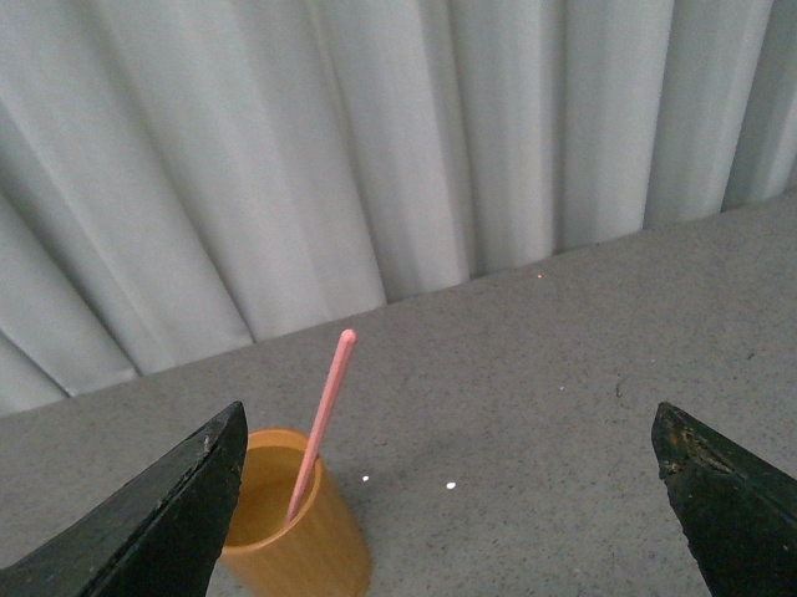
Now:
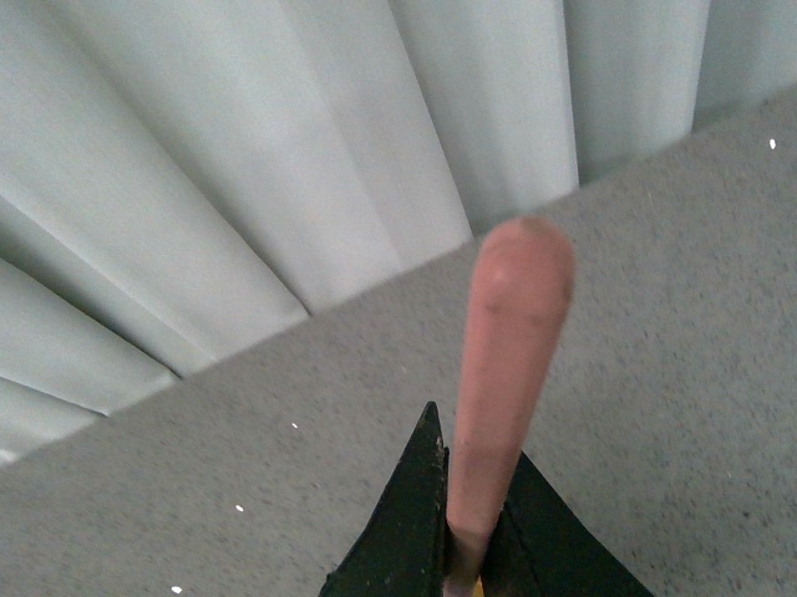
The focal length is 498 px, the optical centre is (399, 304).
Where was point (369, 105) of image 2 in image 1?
[317, 195]
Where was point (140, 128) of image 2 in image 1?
[166, 183]
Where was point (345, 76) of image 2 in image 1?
[304, 175]
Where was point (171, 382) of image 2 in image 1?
[132, 377]
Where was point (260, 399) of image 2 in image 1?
[200, 394]
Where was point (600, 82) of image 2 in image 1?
[485, 213]
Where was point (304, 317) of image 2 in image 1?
[249, 343]
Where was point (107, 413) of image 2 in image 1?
[73, 394]
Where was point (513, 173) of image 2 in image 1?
[419, 263]
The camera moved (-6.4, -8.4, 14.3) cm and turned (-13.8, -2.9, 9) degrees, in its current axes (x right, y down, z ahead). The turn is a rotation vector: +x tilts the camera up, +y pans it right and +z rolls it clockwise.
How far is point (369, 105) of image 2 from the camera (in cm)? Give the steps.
Same point in image 1: (317, 195)
Lens distortion: small
With the camera's turn undone = (317, 195) rotated by (13.8, 2.9, -9) degrees = (310, 75)
Shift in x = 310 - 369 = -59 px
Pixels from centre = 310 - 399 = -89 px
Depth = (focal length × move right - pixels from centre × move ahead) / shift = (498 × (-6.4) - (-89) × 14.3) / (-59) = (-3187.2 - (-1272.7)) / (-59) = -1914.5 / (-59) = 32.4 cm
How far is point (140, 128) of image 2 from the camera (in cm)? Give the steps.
Same point in image 1: (166, 183)
Lens distortion: small
With the camera's turn undone = (166, 183) rotated by (13.8, 2.9, -9) degrees = (152, 91)
Shift in y = 91 - 128 = -37 px
Pixels from centre = 91 - 304 = -213 px
Depth = (focal length × move down - pixels from centre × move ahead) / shift = (498 × (-8.4) - (-213) × 14.3) / (-37) = (-4183.2 - (-3045.9)) / (-37) = -1137.3 / (-37) = 30.7 cm
